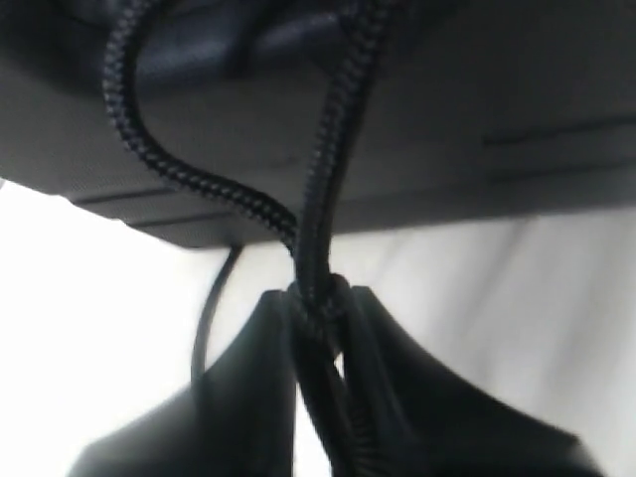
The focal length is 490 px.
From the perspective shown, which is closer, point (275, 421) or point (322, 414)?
point (275, 421)

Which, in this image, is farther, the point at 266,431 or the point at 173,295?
the point at 173,295

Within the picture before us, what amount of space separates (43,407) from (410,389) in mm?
328

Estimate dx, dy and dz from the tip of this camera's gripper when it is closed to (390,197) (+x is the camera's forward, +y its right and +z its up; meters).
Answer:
(0.101, 0.032, 0.041)

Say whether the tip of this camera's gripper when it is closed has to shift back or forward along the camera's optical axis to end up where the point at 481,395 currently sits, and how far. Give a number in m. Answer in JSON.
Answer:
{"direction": "back", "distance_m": 0.050}

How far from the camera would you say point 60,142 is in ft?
0.545

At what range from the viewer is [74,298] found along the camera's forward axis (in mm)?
342

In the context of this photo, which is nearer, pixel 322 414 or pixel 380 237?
pixel 322 414

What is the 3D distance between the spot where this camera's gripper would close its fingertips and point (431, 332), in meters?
0.144

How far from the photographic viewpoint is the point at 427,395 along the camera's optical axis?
0.226 feet

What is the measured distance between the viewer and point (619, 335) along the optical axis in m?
0.220

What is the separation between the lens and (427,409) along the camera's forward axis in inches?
2.53

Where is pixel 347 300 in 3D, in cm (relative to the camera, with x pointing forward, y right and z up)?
(10.8, 0.7, -1.9)

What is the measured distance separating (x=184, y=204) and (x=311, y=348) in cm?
13.4

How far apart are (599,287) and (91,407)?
0.294 metres

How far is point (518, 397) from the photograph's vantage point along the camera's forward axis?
0.226 meters

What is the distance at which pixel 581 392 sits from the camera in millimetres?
218

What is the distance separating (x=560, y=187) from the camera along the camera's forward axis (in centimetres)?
21.3

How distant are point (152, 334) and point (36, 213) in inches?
6.24

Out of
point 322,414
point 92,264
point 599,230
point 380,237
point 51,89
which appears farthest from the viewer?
point 92,264

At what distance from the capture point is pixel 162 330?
0.307 m

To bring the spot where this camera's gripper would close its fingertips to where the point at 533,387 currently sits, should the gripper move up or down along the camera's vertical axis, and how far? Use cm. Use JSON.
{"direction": "down", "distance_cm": 4.6}

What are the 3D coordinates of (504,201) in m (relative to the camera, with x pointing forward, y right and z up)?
(0.227, 0.087, 0.007)

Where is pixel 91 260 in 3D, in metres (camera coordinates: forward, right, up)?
(0.348, -0.158, -0.031)

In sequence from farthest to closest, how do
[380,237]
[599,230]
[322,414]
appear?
[380,237], [599,230], [322,414]

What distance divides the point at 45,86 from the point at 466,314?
0.205 metres

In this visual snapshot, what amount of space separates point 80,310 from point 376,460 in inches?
12.31
